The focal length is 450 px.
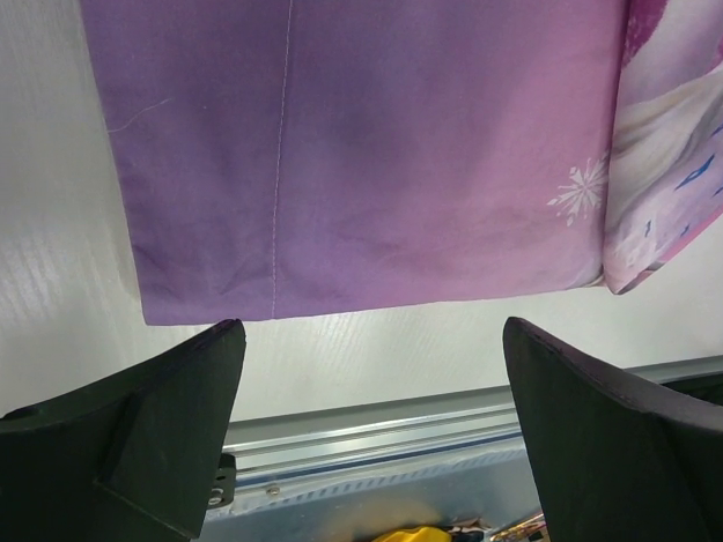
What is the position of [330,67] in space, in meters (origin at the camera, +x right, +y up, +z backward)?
(-0.009, 0.057, -0.126)

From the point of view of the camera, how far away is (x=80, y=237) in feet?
0.478

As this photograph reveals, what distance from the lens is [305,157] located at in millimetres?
146

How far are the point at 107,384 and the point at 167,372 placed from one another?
0.038 ft

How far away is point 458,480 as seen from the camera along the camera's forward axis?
47.5cm

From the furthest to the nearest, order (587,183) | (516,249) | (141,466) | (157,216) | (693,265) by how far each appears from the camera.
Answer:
(693,265)
(516,249)
(587,183)
(157,216)
(141,466)

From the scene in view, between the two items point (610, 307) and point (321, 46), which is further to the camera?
point (610, 307)

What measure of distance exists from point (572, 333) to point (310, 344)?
6.96 inches

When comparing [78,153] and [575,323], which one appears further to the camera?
[575,323]

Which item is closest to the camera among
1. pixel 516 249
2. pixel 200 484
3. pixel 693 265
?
pixel 200 484

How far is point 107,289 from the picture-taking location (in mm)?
165

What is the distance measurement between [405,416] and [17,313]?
24.5cm

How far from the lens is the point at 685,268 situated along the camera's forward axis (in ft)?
0.891

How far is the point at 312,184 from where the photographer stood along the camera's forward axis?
155 millimetres

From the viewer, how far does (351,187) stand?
160mm

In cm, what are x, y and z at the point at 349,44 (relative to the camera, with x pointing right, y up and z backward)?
(-0.3, 6.2, -12.2)

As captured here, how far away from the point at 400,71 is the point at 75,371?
17.9 centimetres

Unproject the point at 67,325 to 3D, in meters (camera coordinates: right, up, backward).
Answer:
(-0.112, -0.021, -0.173)

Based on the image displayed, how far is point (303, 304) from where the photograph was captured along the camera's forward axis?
19.5 centimetres

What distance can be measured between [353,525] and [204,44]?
502 mm

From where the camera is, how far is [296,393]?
25.8 cm

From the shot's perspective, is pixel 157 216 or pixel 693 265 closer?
pixel 157 216

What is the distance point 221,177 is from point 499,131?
0.095 meters
